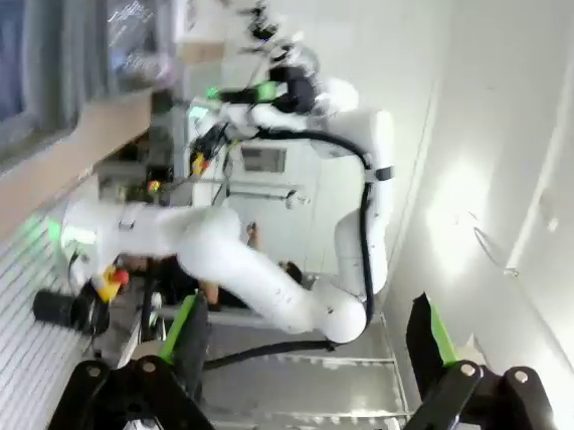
Looking through the camera, the surface at (172, 103) is about 1.46m away.
The camera is separated from the surface at (362, 47) by 2.91m.
The distance from the camera to the surface at (472, 136) comes out to 2.47m.
Between the surface at (378, 202) and the surface at (91, 419), the one lying at greater depth is the surface at (378, 202).
The straight-line distance between the surface at (91, 419) and the surface at (172, 103) is 1.55m.
The surface at (537, 58) appears at a camera distance of 1.70m.
From the viewpoint of this photo, the surface at (481, 313) is 2.13m away.
